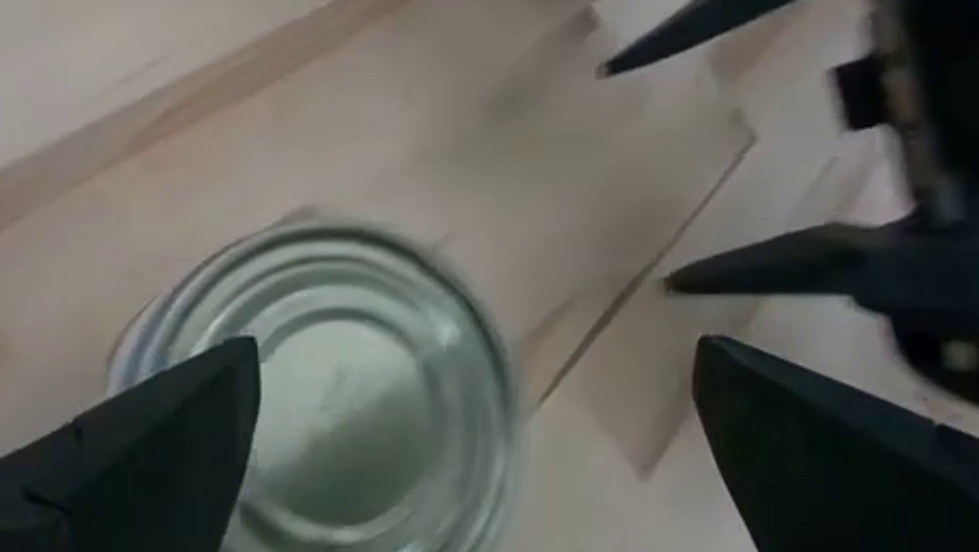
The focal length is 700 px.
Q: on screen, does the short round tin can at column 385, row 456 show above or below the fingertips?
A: Below
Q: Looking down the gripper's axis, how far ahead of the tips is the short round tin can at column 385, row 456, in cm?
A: Approx. 1.5 cm
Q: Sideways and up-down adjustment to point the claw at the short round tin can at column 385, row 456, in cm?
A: Left: 1.6 cm; down: 2.9 cm
